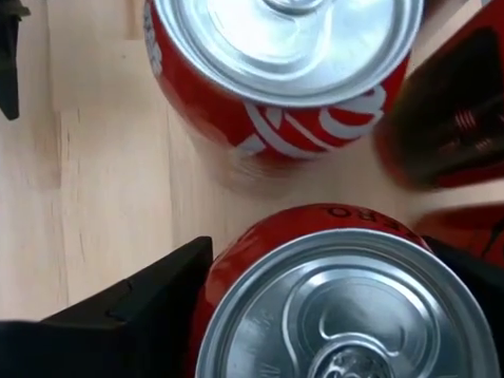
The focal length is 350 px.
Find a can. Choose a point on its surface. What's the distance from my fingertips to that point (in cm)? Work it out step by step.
Where the fingertips would meet: pixel (319, 248), depth ≈ 10.9 cm
Can: pixel (333, 300), depth ≈ 6.4 cm
Forward = object depth - fingertip depth = 6.4 - 10.9 = -4.5 cm
Right of the fingertips ≈ -0.2 cm
Down from the fingertips ≈ 0.2 cm
Straight-line distance = √(forward² + right² + down²) = √((-4.5)² + (-0.2)² + 0.2²) = 4.5 cm
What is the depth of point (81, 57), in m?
0.318
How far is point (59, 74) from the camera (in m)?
0.314
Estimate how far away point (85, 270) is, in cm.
30.3
